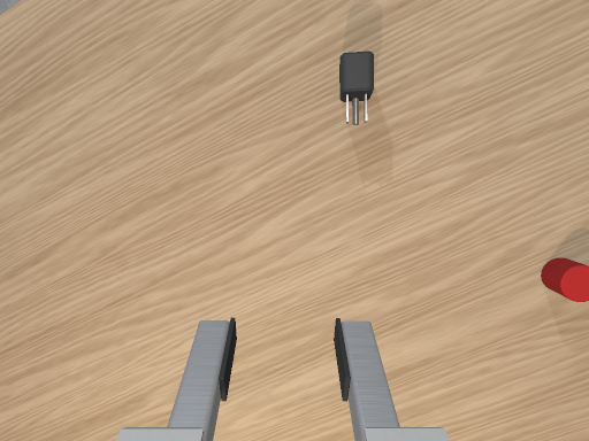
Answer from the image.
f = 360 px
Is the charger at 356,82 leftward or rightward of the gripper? right
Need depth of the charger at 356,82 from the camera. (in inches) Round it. roughly 9 inches
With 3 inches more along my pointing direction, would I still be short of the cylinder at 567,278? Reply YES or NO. YES
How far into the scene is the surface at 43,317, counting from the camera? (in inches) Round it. roughly 13 inches
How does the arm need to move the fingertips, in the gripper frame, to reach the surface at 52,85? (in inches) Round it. 8 inches to the left, 2 inches up and 9 inches forward
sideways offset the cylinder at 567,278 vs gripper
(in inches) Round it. 8 inches to the right
